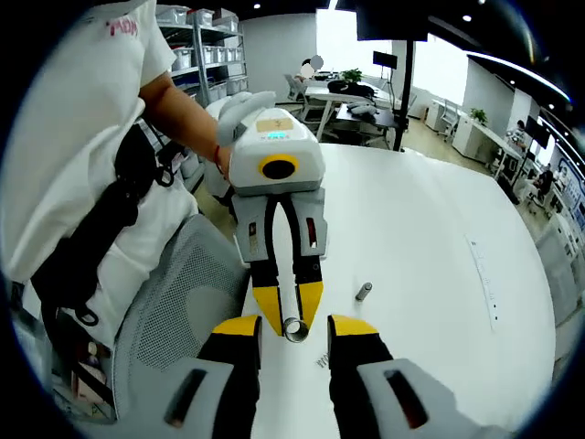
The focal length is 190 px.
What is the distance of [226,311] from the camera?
12.85 inches

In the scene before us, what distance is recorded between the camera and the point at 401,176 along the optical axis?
1.877ft

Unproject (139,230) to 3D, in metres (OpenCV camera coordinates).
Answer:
(-0.176, 0.004, 0.165)

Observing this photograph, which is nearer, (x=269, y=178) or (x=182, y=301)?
(x=269, y=178)

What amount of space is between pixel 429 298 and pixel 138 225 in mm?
489

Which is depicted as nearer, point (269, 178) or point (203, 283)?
point (269, 178)

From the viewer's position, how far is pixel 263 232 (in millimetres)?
163

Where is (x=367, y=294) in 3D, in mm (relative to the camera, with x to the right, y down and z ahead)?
(121, 113, 295)

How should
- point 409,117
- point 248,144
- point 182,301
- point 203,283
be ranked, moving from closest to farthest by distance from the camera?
point 248,144, point 182,301, point 203,283, point 409,117

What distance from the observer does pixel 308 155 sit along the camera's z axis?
12.5cm

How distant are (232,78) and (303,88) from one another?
1.079 metres

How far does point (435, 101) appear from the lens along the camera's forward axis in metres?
2.725

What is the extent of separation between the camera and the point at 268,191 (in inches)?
6.46

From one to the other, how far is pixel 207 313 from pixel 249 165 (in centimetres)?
28.5

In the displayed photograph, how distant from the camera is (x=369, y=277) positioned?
348 mm

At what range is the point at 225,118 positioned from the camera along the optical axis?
0.120 m

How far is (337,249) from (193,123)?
1.166 feet
